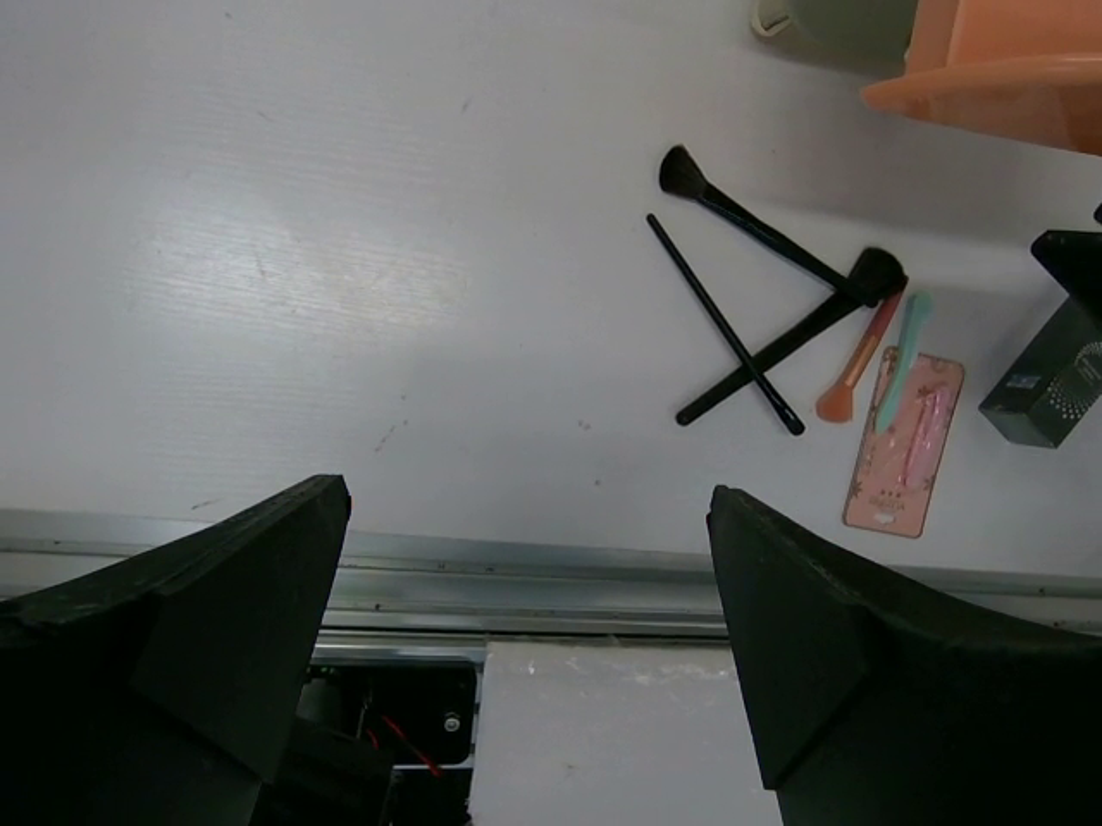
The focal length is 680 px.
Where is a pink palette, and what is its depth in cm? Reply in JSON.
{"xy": [897, 460], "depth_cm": 49.9}
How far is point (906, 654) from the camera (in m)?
0.07
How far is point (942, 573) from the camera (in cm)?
52.2
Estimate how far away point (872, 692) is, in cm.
7.4
